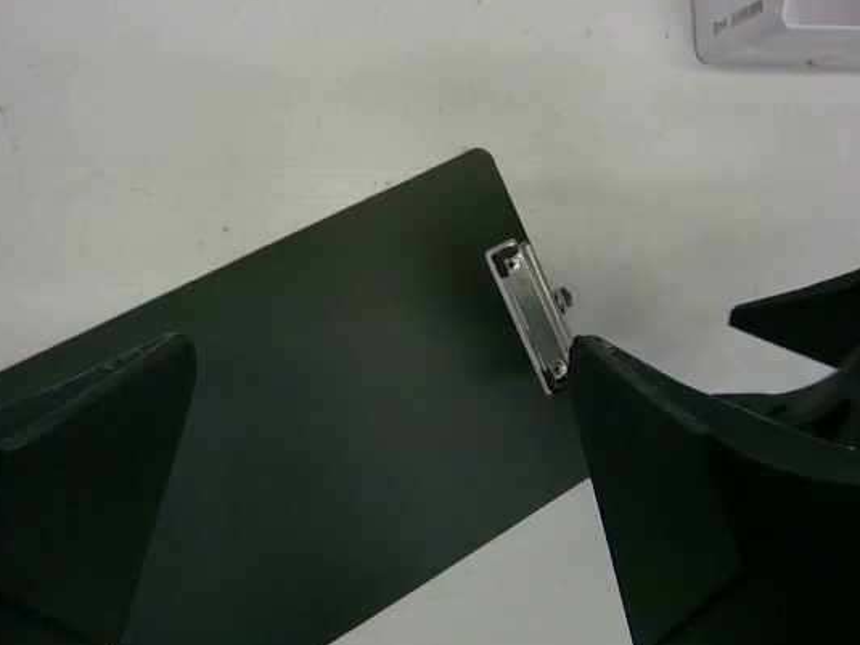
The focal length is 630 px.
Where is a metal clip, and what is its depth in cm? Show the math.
Position in the image: (537, 306)
Opposite edges: (514, 324), (572, 299)
Apparent size = √((572 - 514)² + (324 - 299)²) = 63 px
Actual size ≈ 4.1 cm
Distance = focal length × actual size / apparent size = 630 × 4.1 / 63 = 41.0 cm
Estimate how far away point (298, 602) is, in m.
0.351
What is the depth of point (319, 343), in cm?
35.5
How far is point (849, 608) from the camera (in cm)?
6.0
